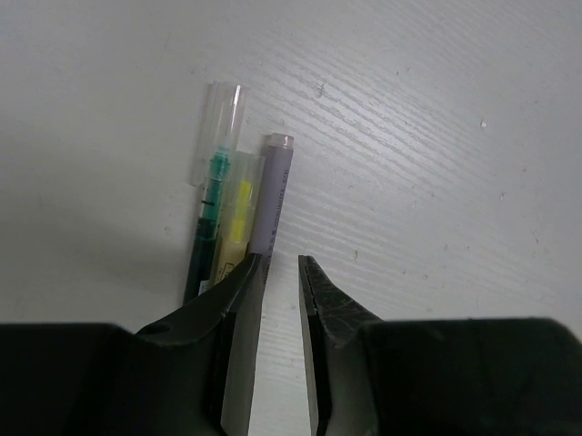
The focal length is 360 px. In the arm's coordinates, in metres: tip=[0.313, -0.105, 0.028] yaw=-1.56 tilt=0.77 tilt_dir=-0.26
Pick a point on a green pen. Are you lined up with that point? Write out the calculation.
Green pen: pixel (223, 120)
Spot straight below the gripper: (271, 251)
Error right in the image ≈ -0.020 m
Error up in the image ≈ 0.058 m
Image right, in the arm's axes = (cos(yaw), sin(yaw)) = (cos(-1.56), sin(-1.56)) = (0.011, -1.000)
Image up, in the arm's axes = (-sin(yaw), cos(yaw)) = (1.000, 0.011)
Move = error right × image right + error up × image up = -0.020 × (0.011, -1.000) + 0.058 × (1.000, 0.011) = (0.058, 0.021) m
New position = tip + move = (0.313, -0.105) + (0.058, 0.021) = (0.371, -0.084) m
Length of the move = √(0.058² + 0.021²) = 0.062 m
Lined up (within 0.02 m)? 0.062 ≥ 0.02, so no
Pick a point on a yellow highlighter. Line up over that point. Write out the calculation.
Yellow highlighter: pixel (239, 203)
Spot straight below the gripper: (271, 251)
Error right in the image ≈ -0.015 m
Error up in the image ≈ 0.024 m
Image right, in the arm's axes = (cos(yaw), sin(yaw)) = (cos(-1.56), sin(-1.56)) = (0.011, -1.000)
Image up, in the arm's axes = (-sin(yaw), cos(yaw)) = (1.000, 0.011)
Move = error right × image right + error up × image up = -0.015 × (0.011, -1.000) + 0.024 × (1.000, 0.011) = (0.024, 0.015) m
New position = tip + move = (0.313, -0.105) + (0.024, 0.015) = (0.337, -0.090) m
Length of the move = √(0.024² + 0.015²) = 0.028 m
Lined up before moving (within 0.02 m)? 0.028 ≥ 0.02, so no
